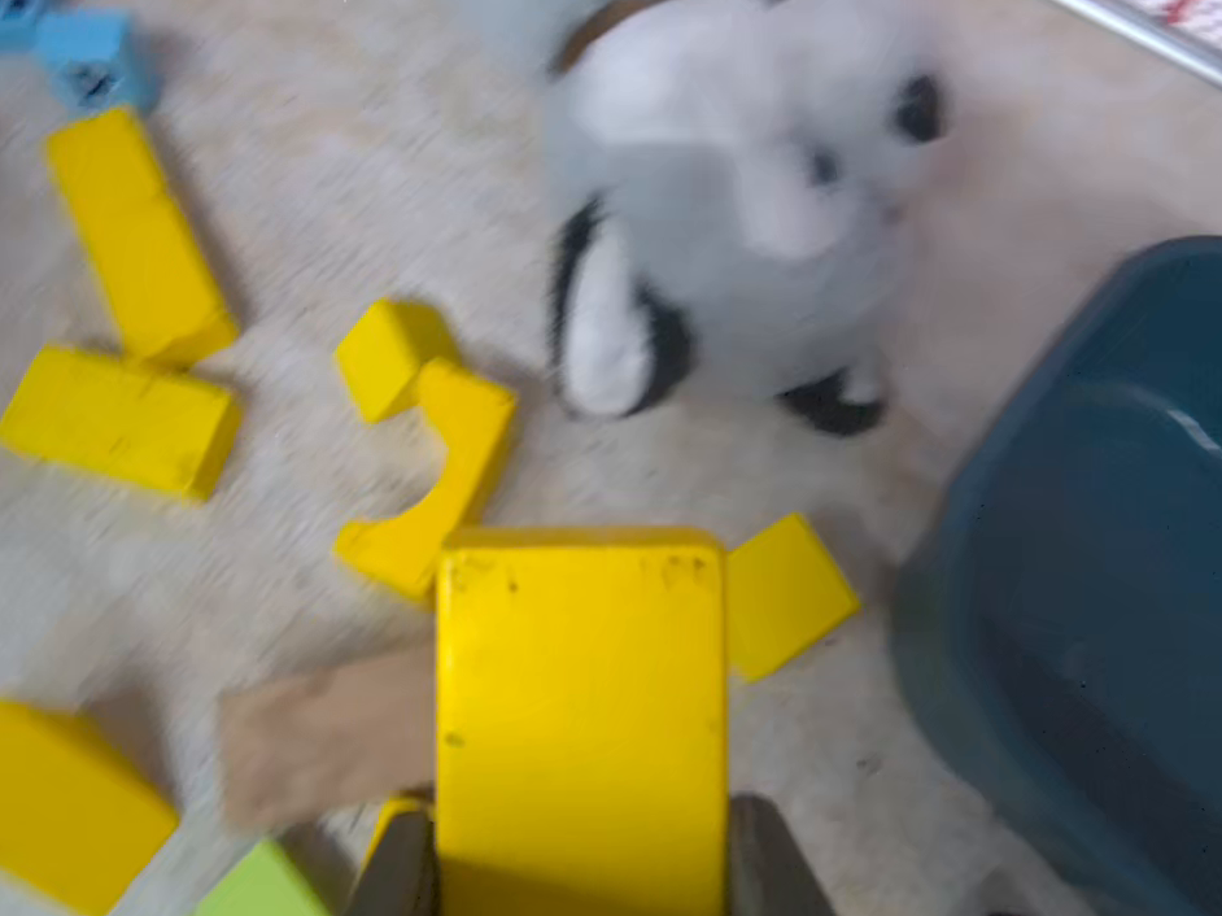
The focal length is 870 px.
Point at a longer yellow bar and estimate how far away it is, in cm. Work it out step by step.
Position in the image: (579, 619)
Endpoints: (439, 852), (724, 852)
Size in pixels = 724 - 439 = 285 px
Physical size ≈ 2.7 cm
Distance from the camera = focal length · physical size / size in pixels = 870 · 2.7 / 285 = 8.2 cm
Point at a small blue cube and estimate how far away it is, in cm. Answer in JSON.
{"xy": [103, 79], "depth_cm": 30.5}
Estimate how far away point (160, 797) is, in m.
0.22
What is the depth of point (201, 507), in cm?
26.1
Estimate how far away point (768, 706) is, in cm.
24.5
